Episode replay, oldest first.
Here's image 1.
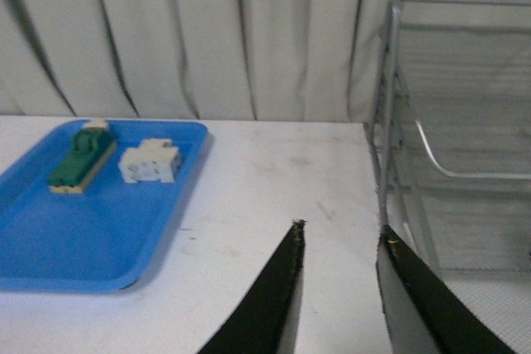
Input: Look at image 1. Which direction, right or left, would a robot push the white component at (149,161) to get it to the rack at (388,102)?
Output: Right.
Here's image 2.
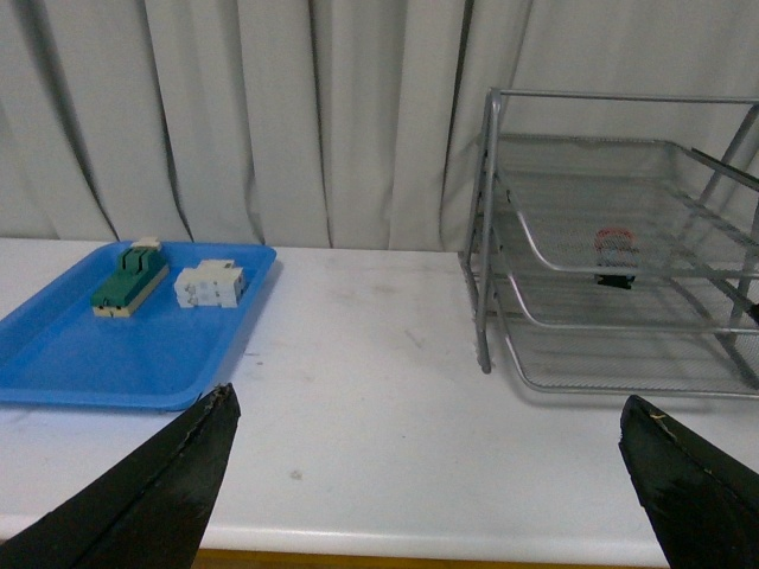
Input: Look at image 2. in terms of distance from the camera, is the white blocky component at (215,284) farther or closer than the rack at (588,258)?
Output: Farther.
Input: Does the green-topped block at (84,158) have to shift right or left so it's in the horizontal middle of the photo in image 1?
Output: Right.
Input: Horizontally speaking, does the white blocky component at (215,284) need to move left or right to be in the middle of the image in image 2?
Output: Right.
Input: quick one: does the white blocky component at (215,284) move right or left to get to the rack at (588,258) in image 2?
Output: Right.
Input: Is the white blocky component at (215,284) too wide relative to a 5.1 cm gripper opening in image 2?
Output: Yes.
